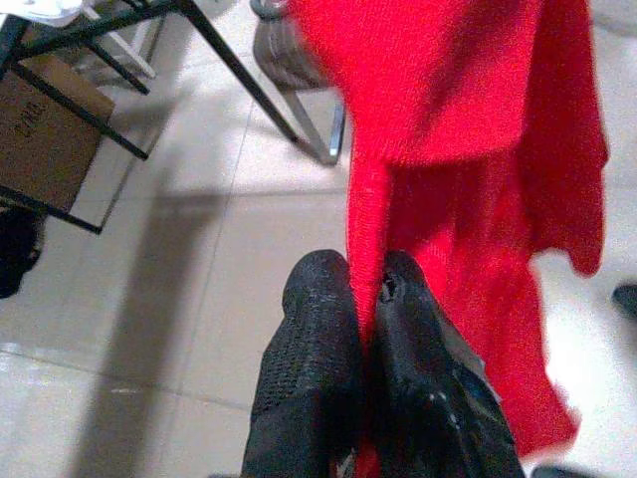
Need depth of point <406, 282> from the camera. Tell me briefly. Point <406, 282> has a depth from the camera of 7.0 cm.
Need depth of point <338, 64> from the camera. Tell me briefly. Point <338, 64> has a depth from the camera of 7.3 cm.
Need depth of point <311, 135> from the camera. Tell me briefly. Point <311, 135> has a depth from the camera of 93.5 cm.
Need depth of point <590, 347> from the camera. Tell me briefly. Point <590, 347> has a depth from the camera of 71.7 cm.
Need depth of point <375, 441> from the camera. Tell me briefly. Point <375, 441> has a depth from the camera of 6.5 cm.
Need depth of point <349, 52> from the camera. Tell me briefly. Point <349, 52> has a depth from the camera of 7.2 cm.
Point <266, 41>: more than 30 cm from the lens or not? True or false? true
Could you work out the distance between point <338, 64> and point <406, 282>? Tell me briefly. Measured point to point, point <338, 64> and point <406, 282> are 4.1 cm apart.
